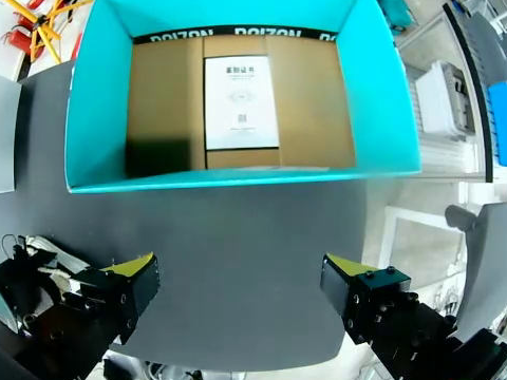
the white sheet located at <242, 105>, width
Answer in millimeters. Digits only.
113
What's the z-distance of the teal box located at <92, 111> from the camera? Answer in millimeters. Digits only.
237
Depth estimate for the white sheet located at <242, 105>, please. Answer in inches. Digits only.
13.6
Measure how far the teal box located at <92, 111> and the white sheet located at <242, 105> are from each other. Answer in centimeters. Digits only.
22.9
